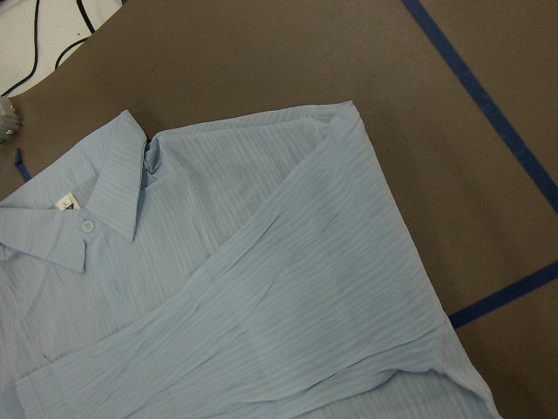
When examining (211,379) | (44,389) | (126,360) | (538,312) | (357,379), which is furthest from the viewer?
(44,389)

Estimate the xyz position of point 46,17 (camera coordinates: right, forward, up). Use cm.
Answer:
(-33.6, 57.8, 27.5)

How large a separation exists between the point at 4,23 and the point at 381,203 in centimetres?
64.3

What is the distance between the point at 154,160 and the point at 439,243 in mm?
257

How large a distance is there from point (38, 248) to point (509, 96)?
1.486ft

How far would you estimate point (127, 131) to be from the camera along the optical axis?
1.241 ft

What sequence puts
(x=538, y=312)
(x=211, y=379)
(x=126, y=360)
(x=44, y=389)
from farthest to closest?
(x=44, y=389) > (x=126, y=360) > (x=211, y=379) > (x=538, y=312)

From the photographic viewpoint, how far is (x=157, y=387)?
36.6cm

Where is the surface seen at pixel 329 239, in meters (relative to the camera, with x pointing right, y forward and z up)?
(0.039, 0.319, -0.025)

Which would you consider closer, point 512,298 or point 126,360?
point 512,298

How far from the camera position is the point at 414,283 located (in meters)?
0.29

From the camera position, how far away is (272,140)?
1.121 ft

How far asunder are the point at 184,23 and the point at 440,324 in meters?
0.34

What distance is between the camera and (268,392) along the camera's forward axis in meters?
0.33

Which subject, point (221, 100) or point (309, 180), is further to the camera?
point (221, 100)

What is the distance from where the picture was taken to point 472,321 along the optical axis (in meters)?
0.28

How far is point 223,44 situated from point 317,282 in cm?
22.6

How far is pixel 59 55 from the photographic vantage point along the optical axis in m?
0.56

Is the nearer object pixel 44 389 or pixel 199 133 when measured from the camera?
pixel 199 133

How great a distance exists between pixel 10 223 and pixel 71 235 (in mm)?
85

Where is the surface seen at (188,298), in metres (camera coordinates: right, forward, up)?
(-0.082, 0.361, -0.081)

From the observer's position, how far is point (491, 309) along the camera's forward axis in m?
0.28

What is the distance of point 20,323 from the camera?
428 mm
